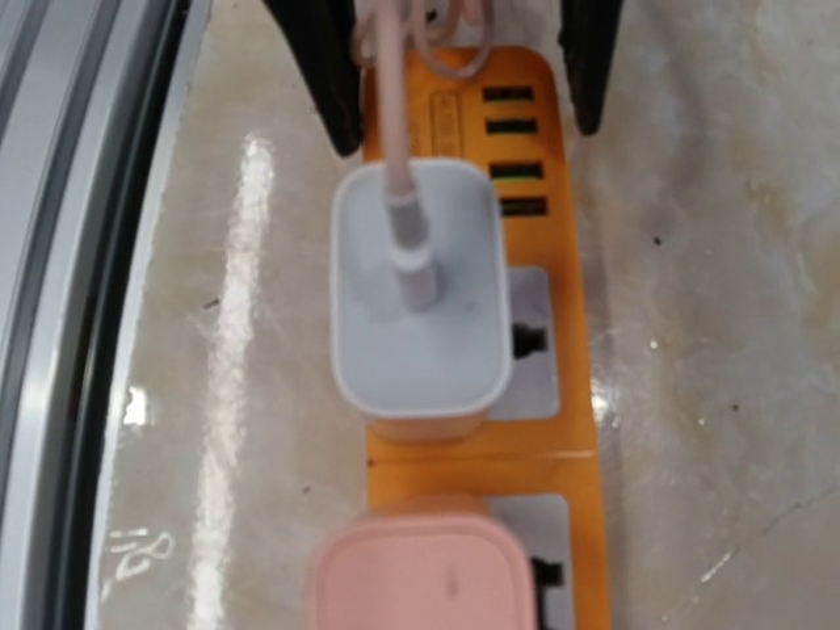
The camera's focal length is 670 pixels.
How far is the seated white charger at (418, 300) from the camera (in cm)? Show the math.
True size ≈ 2.7 cm
Opposite edges: (331, 303), (509, 297)
Size in pixels = √((509 - 331)² + (303 - 297)²) = 178 px
Distance = focal length · true size / size in pixels = 670 · 2.7 / 178 = 10.2 cm
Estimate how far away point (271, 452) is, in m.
0.168
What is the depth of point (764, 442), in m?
0.165
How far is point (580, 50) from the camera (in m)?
0.132
